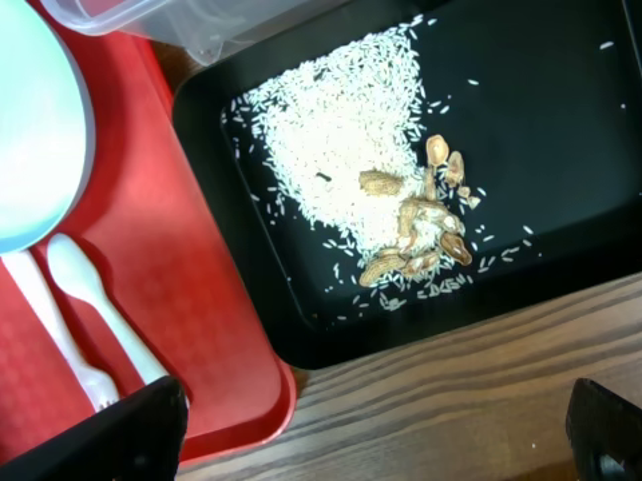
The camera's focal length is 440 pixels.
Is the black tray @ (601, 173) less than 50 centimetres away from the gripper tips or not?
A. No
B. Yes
B. Yes
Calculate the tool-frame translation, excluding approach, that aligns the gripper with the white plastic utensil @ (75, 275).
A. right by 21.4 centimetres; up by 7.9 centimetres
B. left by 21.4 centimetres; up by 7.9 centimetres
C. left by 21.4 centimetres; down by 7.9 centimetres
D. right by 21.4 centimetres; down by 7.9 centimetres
C. left by 21.4 centimetres; down by 7.9 centimetres
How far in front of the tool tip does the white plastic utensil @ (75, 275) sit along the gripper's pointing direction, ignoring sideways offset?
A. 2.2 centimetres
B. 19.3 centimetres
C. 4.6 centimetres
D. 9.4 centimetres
B. 19.3 centimetres
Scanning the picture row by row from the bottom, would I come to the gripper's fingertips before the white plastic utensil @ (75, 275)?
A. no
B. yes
B. yes
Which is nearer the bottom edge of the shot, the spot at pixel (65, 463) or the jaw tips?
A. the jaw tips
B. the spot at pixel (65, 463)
B. the spot at pixel (65, 463)
